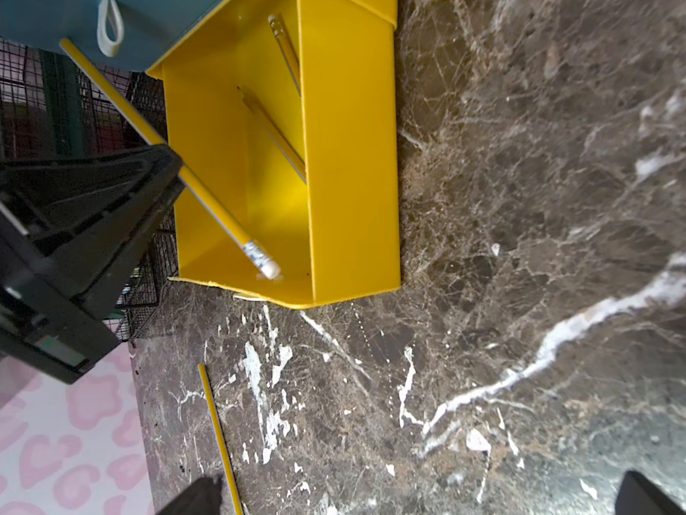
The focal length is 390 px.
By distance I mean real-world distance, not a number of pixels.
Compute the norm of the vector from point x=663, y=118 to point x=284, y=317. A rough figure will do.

27 centimetres

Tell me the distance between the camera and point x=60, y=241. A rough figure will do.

18 centimetres

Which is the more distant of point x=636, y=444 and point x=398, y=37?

point x=398, y=37

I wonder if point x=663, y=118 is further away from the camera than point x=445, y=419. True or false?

false

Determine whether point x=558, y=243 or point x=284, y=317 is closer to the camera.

point x=558, y=243

